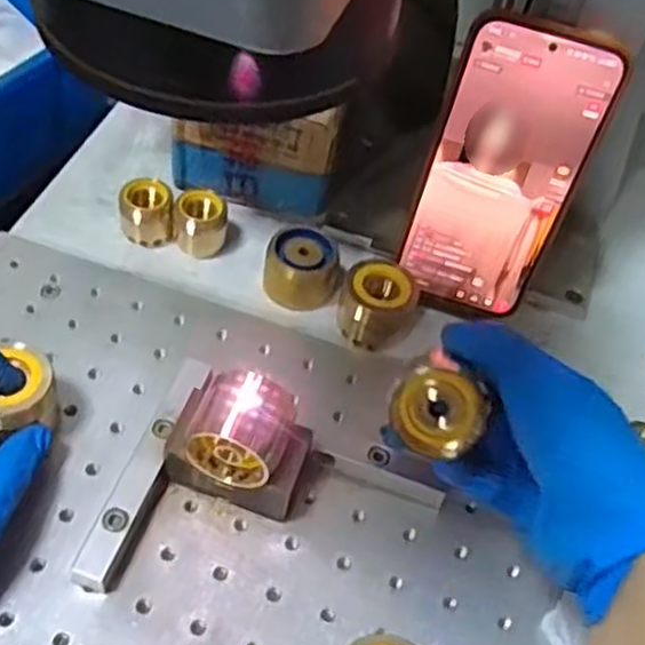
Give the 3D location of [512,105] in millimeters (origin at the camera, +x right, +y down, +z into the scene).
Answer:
(93, -106, 400)

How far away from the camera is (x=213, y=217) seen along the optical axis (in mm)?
470

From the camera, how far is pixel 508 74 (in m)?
0.39

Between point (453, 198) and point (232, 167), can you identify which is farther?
point (232, 167)

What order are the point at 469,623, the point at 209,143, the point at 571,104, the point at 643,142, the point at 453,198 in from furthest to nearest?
the point at 643,142
the point at 209,143
the point at 453,198
the point at 571,104
the point at 469,623

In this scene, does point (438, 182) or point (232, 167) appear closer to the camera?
point (438, 182)

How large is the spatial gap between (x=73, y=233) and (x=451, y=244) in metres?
0.22

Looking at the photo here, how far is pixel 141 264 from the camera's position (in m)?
0.47

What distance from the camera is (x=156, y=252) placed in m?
0.47

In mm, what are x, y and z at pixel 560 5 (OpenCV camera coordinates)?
(110, -147, 379)

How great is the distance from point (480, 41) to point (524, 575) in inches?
9.84

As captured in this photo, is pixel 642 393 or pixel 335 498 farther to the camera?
pixel 642 393

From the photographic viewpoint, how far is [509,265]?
45.3cm

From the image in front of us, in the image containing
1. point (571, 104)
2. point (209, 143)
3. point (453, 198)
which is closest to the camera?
point (571, 104)

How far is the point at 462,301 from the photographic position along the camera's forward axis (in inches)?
18.66

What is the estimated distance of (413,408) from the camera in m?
0.34

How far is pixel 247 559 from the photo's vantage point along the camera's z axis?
0.36 m

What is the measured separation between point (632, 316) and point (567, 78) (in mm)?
174

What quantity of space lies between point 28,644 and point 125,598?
4.2 cm

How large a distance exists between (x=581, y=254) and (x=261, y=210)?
0.673 feet

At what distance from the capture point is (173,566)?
0.35m

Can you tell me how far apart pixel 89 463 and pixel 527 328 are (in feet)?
0.85

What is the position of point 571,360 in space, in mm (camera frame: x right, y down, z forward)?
(143, 22, 470)
